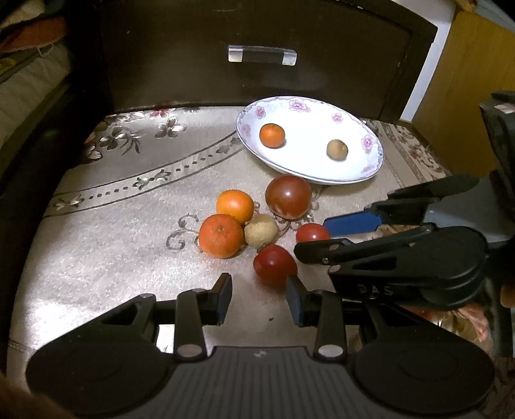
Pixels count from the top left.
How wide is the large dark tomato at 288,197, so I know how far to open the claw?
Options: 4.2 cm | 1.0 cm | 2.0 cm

4.2 cm

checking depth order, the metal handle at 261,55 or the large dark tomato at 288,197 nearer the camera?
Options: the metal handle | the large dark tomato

the large dark tomato

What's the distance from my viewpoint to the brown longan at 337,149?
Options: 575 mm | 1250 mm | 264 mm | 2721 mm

264 mm

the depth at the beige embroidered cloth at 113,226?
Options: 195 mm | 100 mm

195 mm

